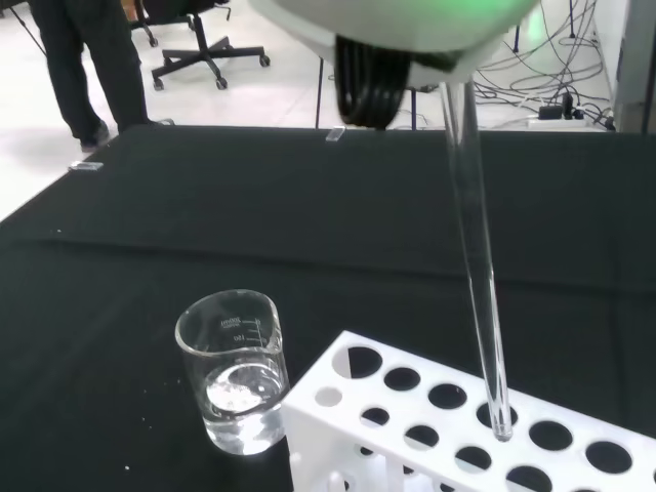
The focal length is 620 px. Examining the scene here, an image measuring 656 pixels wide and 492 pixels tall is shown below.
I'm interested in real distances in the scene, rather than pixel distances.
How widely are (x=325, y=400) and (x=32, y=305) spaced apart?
1.264 ft

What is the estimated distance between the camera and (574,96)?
3070 mm

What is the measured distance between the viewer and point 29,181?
2.54m

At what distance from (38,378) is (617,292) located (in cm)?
50.3

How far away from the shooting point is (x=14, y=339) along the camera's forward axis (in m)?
0.58

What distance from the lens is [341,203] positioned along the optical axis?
0.73m

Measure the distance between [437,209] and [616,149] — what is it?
0.26 m

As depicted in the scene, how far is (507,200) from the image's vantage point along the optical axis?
70.0 centimetres

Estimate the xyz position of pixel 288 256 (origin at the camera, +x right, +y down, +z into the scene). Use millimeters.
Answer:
(-44, 10, 649)

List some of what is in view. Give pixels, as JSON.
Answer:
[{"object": "rod", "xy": [477, 268]}]

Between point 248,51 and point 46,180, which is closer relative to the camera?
point 46,180

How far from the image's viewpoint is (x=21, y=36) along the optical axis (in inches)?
179.28

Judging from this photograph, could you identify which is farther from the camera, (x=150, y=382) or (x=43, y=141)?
(x=43, y=141)

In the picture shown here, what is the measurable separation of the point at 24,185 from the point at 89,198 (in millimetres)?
1947

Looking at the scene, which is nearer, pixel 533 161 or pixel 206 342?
pixel 206 342

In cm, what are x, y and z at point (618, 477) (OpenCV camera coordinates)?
(13.7, 11.0, 30.2)

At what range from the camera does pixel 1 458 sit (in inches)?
18.28

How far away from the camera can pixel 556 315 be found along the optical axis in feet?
1.76
